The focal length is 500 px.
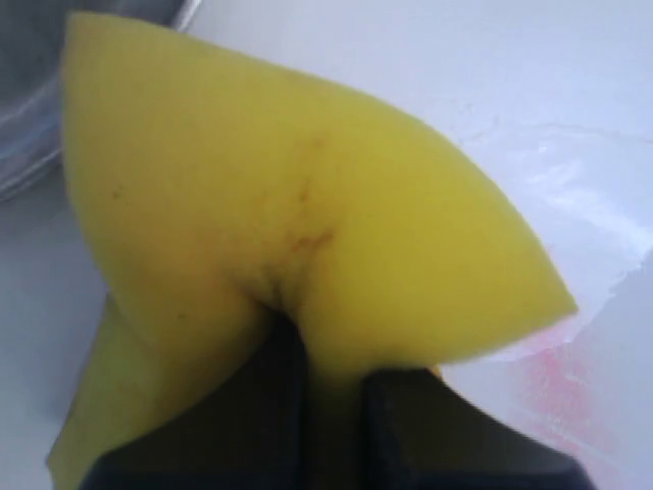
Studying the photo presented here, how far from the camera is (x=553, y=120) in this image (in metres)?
0.146

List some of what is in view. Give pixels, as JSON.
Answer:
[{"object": "faint pink-red stain", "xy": [561, 383]}, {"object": "spill", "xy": [597, 218]}]

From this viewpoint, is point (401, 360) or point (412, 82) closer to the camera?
point (401, 360)

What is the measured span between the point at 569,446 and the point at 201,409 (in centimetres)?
14.1

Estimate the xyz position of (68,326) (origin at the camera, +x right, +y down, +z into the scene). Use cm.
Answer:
(-7.5, 3.0, 14.8)

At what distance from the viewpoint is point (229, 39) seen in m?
0.138

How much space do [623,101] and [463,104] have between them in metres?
0.047

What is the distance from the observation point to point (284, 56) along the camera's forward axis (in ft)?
0.457

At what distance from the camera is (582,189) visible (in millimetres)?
150

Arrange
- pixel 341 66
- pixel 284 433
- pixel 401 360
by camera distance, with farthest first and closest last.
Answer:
pixel 341 66
pixel 401 360
pixel 284 433

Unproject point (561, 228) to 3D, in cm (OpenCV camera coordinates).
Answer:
(7.1, 0.1, 15.1)

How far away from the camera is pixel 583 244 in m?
0.153

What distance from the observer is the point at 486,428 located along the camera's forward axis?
0.066 m

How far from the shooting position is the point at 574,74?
14.5 centimetres

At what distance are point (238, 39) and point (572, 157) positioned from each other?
0.102m

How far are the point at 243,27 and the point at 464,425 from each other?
11.4 centimetres

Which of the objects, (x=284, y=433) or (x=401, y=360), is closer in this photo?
(x=284, y=433)

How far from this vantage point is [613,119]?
147 millimetres
